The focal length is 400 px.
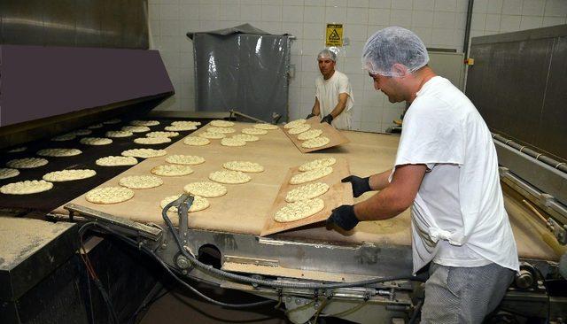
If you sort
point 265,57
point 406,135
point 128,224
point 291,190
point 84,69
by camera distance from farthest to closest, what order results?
point 265,57
point 84,69
point 291,190
point 128,224
point 406,135

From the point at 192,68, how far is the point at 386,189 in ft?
16.8

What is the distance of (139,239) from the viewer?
1908 mm

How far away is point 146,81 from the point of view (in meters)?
4.29

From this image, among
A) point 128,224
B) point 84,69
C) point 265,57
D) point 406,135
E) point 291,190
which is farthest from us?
point 265,57

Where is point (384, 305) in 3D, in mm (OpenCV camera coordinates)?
(491, 697, 1940)

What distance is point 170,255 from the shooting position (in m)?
1.93

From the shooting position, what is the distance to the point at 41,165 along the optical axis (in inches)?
113

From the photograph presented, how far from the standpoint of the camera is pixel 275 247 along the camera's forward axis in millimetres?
1856

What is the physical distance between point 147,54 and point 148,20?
1.72 feet

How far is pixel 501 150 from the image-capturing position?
223cm

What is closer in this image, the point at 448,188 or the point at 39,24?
the point at 448,188

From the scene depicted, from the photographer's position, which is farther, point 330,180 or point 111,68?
point 111,68

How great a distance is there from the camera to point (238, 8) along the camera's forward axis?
5.84 m

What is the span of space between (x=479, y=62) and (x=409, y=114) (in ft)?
5.16

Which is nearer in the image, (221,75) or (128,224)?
(128,224)

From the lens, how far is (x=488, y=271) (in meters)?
1.63

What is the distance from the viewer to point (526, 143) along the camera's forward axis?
6.93 ft

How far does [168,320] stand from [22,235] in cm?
168

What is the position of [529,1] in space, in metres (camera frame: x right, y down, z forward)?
(3.37, -2.20, 5.49)

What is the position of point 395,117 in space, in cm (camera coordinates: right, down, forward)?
(168, -67, 600)

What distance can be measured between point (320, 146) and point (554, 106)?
186 cm

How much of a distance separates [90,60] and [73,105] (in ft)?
1.83
